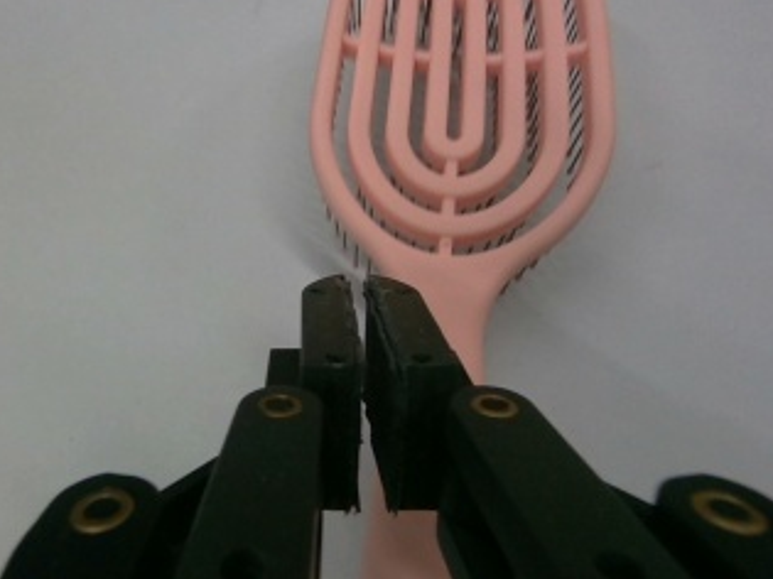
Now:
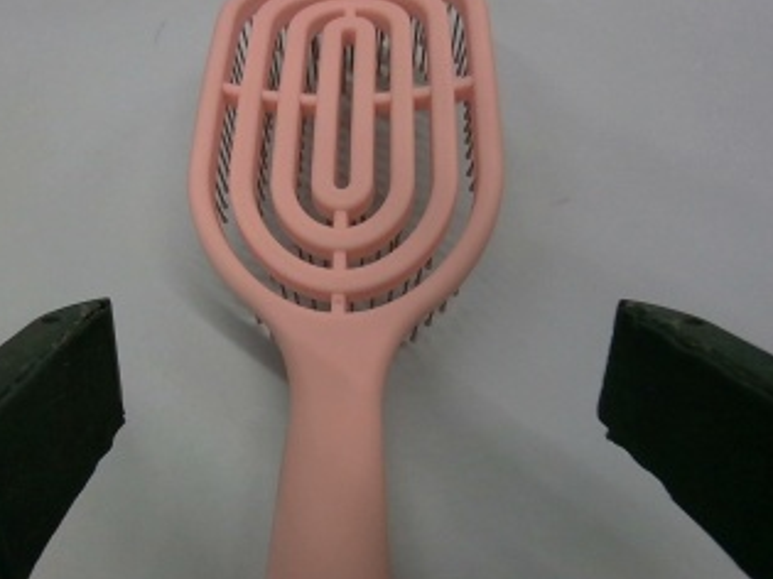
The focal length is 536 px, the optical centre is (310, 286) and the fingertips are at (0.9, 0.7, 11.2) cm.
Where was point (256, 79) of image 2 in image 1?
[374, 33]
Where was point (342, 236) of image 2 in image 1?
[452, 184]
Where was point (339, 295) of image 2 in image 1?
[447, 239]
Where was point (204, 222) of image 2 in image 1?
[323, 161]
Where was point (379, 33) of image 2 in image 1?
out of view
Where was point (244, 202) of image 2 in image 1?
[361, 146]
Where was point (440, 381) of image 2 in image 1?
[533, 329]
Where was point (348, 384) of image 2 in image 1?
[454, 322]
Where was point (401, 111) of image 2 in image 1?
[513, 73]
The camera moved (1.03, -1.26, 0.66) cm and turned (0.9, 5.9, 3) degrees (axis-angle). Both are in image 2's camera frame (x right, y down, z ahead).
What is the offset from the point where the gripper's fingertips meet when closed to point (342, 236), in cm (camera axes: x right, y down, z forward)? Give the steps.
In image 1: (452, 184)
Lens distortion: small
Without the rotation = (452, 184) rotated by (-0.9, -5.9, -3) degrees = (389, 189)
Disparity in x = 389 − 342 = 47 px
Pixels from centre = 389 − 310 = 79 px
Depth = (focal length × move right − pixels from centre × move ahead) / disparity = (536 × 1.03 − 79 × 0.66) / 47 = (552.08 − 52.14) / 47 = 499.94 / 47 = 10.6 cm
Right of the camera = (x − centre x) × depth / focal length = (342 − 310) × 10.6 / 536 = 0.6 cm
Down from the camera = (y − centre y) × depth / focal length = (236 − 286) × 10.6 / 536 = -1.0 cm
From the fingertips = (right, down, depth) − fingertips = (0.6, -1.0, 10.6) − (0.9, 0.7, 11.2) = (-0.3, -1.7, -0.6) cm
Would closing now pinch that exact spot? maybe
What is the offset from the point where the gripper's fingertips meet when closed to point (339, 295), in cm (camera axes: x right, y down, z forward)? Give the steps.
In image 1: (447, 239)
Lens distortion: small
Without the rotation = (447, 239) rotated by (-0.9, -5.9, -3) degrees = (387, 243)
Disparity in y = 243 − 295 = -52 px
Pixels from centre = 243 − 286 = -43 px
Depth = (focal length × move down − pixels from centre × move ahead) / disparity = (536 × (-1.26) − (-43) × 0.66) / (-52) = (-675.36 − (-28.38)) / (-52) = -646.98 / (-52) = 12.4 cm
Right of the camera = (x − centre x) × depth / focal length = (339 − 310) × 12.4 / 536 = 0.7 cm
Down from the camera = (y − centre y) × depth / focal length = (295 − 286) × 12.4 / 536 = 0.2 cm
From the fingertips = (right, down, depth) − fingertips = (0.7, 0.2, 12.4) − (0.9, 0.7, 11.2) = (-0.2, -0.5, 1.2) cm
Would closing now pinch that exact spot? maybe
